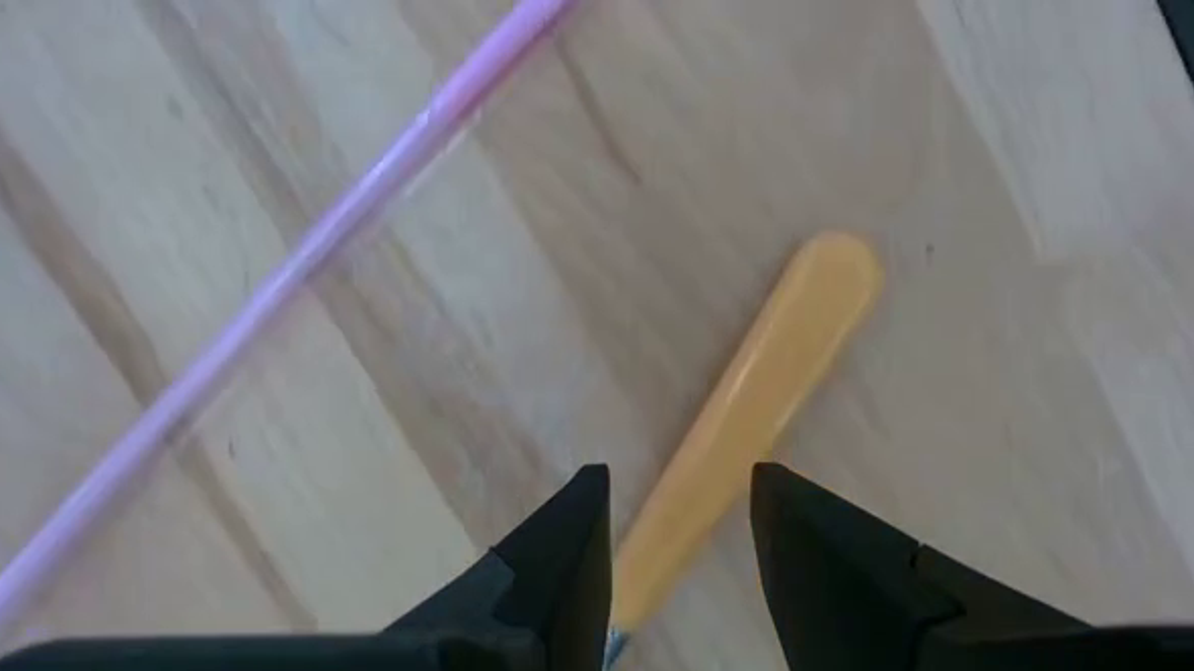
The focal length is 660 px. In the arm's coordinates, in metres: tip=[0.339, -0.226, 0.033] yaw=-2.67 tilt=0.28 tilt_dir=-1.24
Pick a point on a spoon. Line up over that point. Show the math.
Spoon: at (742, 440)
Where the gripper would land: (654, 442)
Error right in the picture ≈ 0.018 m
Error up in the picture ≈ 0.002 m
Picture right, in the arm's axes = (cos(yaw), sin(yaw)) = (cos(-2.67), sin(-2.67)) = (-0.891, -0.454)
Picture up, in the arm's axes = (-sin(yaw), cos(yaw)) = (0.454, -0.891)
Move = error right × picture right + error up × picture up = 0.018 × (-0.891, -0.454) + 0.002 × (0.454, -0.891) = (-0.015, -0.010) m
New position = tip + move = (0.339, -0.226) + (-0.015, -0.010) = (0.324, -0.236) m
Length of the move = √((-0.015)² + (-0.010)²) = 0.018 m
Lined up before the move (within 0.02 m)? 0.018 < 0.02, so yes
